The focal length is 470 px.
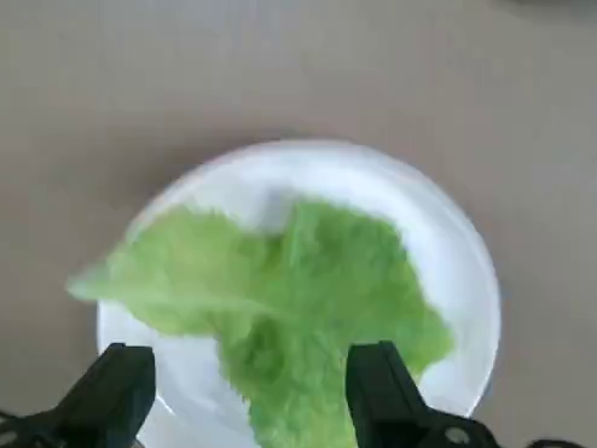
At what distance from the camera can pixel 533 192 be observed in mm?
229

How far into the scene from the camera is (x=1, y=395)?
23.8 cm

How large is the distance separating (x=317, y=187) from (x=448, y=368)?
0.117 meters

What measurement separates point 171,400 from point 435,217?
0.158 metres

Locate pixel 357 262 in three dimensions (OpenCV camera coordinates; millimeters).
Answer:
(27, 18, 221)

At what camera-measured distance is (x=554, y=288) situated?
244 millimetres

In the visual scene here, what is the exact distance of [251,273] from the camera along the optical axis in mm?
218

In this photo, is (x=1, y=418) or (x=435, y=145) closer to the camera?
(x=435, y=145)

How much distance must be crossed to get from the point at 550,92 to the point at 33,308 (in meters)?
0.268

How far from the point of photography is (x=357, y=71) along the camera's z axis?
8.18 inches

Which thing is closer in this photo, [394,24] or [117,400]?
[117,400]

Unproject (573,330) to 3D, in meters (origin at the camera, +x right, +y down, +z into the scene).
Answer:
(0.145, 0.056, 0.251)

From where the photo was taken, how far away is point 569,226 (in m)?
0.235

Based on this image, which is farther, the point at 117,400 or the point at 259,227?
the point at 259,227

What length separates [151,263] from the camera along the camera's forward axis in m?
0.206

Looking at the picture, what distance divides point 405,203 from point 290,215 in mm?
52

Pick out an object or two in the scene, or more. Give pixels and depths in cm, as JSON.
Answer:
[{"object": "small round glossy white plate", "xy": [462, 263], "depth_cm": 22.0}, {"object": "green lettuce leaf", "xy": [280, 318], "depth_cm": 22.0}]

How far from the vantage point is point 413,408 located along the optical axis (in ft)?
0.341
